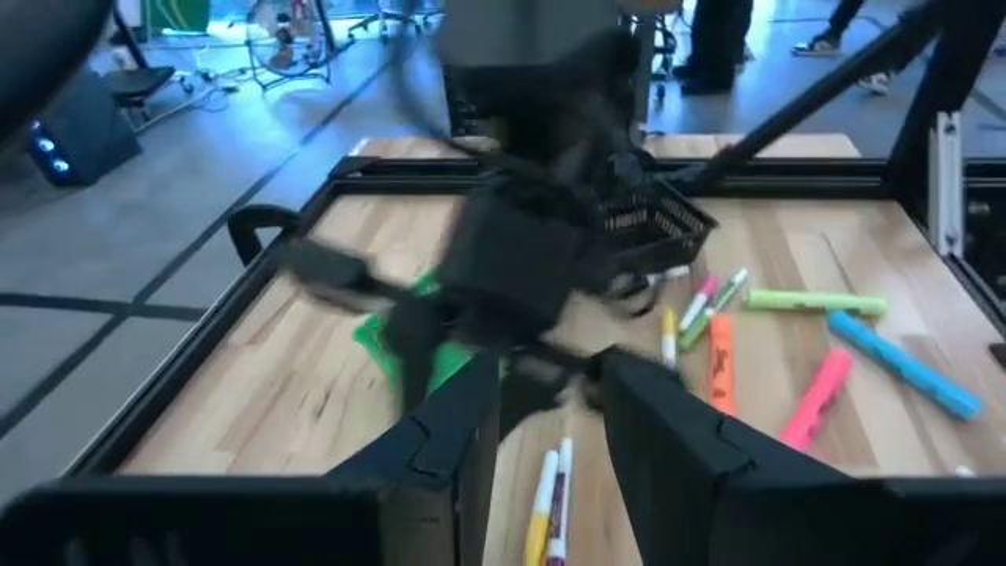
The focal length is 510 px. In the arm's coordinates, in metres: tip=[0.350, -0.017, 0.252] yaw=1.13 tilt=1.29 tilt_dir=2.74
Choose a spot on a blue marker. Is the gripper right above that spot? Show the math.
Blue marker: pixel (945, 392)
Spot straight below the gripper: below the picture
Offset right in the picture: about 0.289 m
Offset up in the picture: about 0.183 m
Picture right, in the arm's axes = (cos(yaw), sin(yaw)) = (cos(1.13), sin(1.13)) = (0.427, 0.904)
Picture up, in the arm's axes = (-sin(yaw), cos(yaw)) = (-0.904, 0.427)
Move = offset right * picture right + offset up * picture up = 0.289 * (0.427, 0.904) + 0.183 * (-0.904, 0.427) = (-0.042, 0.339) m
Target = tip + move = (0.350, -0.017) + (-0.042, 0.339) = (0.308, 0.322) m
Distance to move = sqrt((-0.042)^2 + 0.339^2) = 0.342 m
Lined up (within 0.02 m)? 0.342 >= 0.02, so no
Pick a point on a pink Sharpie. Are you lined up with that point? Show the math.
Pink Sharpie: pixel (833, 371)
Spot straight below the gripper: below the picture
Offset right in the picture: about 0.219 m
Offset up in the picture: about 0.208 m
Picture right, in the arm's axes = (cos(yaw), sin(yaw)) = (cos(1.13), sin(1.13)) = (0.427, 0.904)
Picture up, in the arm's axes = (-sin(yaw), cos(yaw)) = (-0.904, 0.427)
Move = offset right * picture right + offset up * picture up = 0.219 * (0.427, 0.904) + 0.208 * (-0.904, 0.427) = (-0.095, 0.287) m
Target = tip + move = (0.350, -0.017) + (-0.095, 0.287) = (0.255, 0.270) m
Distance to move = sqrt((-0.095)^2 + 0.287^2) = 0.302 m
Lined up (within 0.02 m)? 0.302 >= 0.02, so no
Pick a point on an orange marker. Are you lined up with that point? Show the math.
Orange marker: pixel (720, 376)
Spot straight below the gripper: below the picture
Offset right in the picture: about 0.131 m
Offset up in the picture: about 0.211 m
Picture right, in the arm's axes = (cos(yaw), sin(yaw)) = (cos(1.13), sin(1.13)) = (0.427, 0.904)
Picture up, in the arm's axes = (-sin(yaw), cos(yaw)) = (-0.904, 0.427)
Move = offset right * picture right + offset up * picture up = 0.131 * (0.427, 0.904) + 0.211 * (-0.904, 0.427) = (-0.135, 0.209) m
Target = tip + move = (0.350, -0.017) + (-0.135, 0.209) = (0.215, 0.192) m
Distance to move = sqrt((-0.135)^2 + 0.209^2) = 0.249 m
Lined up (within 0.02 m)? 0.249 >= 0.02, so no
